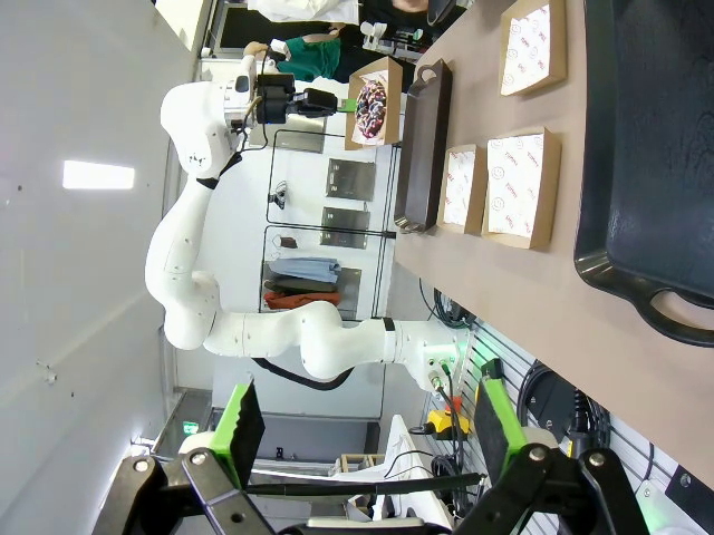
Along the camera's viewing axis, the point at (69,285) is 81.8 in out.
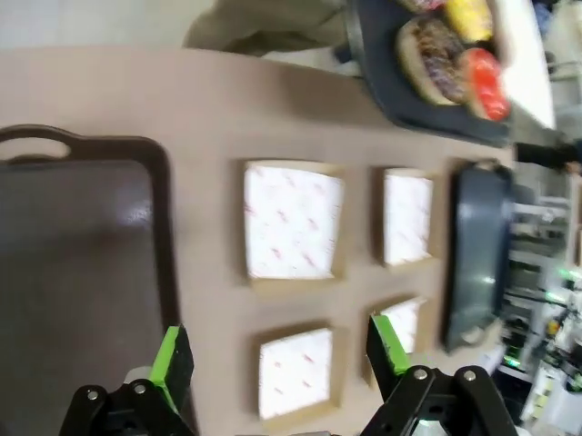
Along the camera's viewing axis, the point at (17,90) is 9.0 in out.
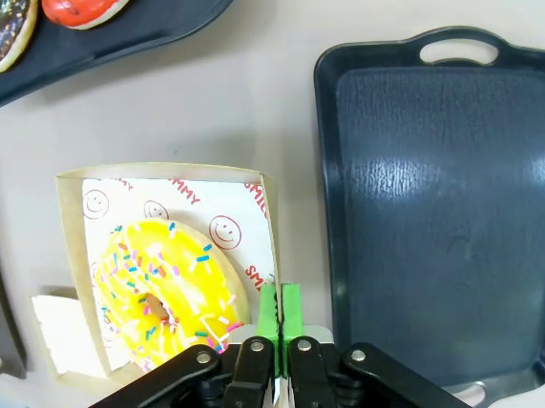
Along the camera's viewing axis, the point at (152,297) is 6.4 in out.
